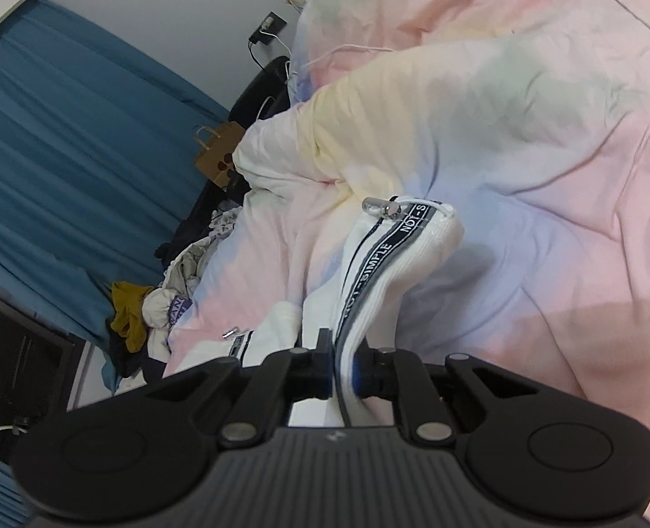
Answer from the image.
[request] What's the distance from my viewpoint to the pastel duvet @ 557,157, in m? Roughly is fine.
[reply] Approximately 0.20 m.
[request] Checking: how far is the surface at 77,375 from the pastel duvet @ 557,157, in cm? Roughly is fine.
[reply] Roughly 184 cm.
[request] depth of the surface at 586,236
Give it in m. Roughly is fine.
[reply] 0.17 m.
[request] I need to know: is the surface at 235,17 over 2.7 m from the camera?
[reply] No.
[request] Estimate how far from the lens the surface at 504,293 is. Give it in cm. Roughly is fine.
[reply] I'd say 21 cm.
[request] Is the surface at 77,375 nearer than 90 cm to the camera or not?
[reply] No.
